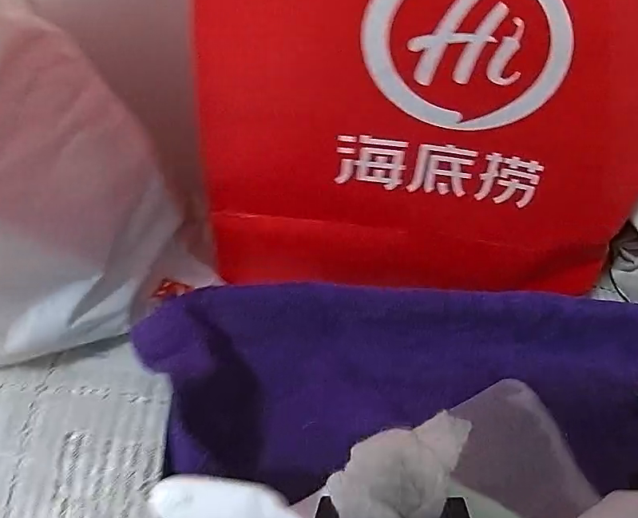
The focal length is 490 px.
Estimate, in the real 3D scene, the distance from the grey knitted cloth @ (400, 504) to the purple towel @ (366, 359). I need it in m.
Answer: 0.137
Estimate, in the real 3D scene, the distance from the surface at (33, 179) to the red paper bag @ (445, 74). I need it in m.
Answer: 0.170
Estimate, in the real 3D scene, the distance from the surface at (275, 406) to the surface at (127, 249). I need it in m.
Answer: 0.109
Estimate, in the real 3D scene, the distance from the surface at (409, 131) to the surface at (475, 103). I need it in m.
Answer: 0.032
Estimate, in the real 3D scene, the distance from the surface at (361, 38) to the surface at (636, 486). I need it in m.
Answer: 0.248
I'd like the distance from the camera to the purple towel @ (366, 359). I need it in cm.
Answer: 23.5
